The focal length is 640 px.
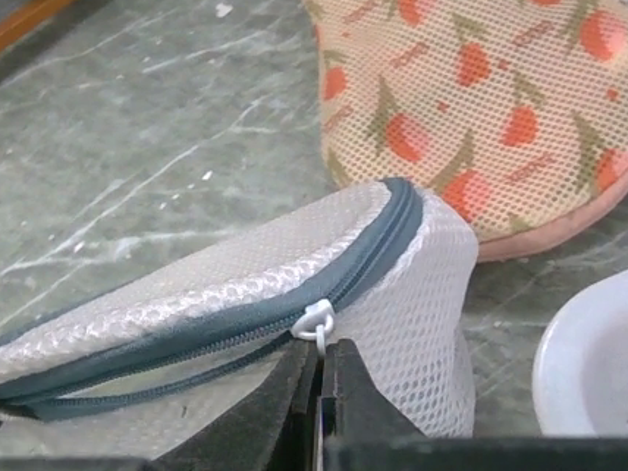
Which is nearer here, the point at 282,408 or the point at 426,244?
the point at 282,408

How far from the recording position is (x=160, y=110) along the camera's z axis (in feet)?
1.342

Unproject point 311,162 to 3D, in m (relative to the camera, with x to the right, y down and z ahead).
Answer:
(-0.001, -0.041, 0.368)

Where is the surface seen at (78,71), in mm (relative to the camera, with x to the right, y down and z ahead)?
(-157, -109, 441)

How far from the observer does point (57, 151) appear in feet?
1.338

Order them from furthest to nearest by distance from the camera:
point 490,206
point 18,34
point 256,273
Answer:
point 18,34
point 490,206
point 256,273

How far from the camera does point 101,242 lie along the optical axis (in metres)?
0.367

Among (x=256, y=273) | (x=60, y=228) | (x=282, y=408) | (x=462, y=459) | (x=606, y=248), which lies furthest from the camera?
(x=60, y=228)

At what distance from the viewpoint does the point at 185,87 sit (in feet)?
1.364

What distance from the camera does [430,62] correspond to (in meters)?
0.334

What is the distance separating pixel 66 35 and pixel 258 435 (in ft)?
1.450

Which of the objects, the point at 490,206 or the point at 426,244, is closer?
the point at 426,244

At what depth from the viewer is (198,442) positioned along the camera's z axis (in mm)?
84

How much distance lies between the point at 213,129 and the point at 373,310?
0.874 feet

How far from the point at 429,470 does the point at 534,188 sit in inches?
10.52

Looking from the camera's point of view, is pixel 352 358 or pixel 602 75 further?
pixel 602 75

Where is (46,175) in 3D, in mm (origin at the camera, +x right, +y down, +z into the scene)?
(-163, -36, 400)

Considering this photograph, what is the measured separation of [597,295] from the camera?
19.1cm

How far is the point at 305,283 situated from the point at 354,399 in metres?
0.049

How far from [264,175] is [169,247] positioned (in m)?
0.067

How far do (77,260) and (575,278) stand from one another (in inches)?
10.56

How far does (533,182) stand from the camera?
0.282 metres

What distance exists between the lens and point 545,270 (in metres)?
0.309
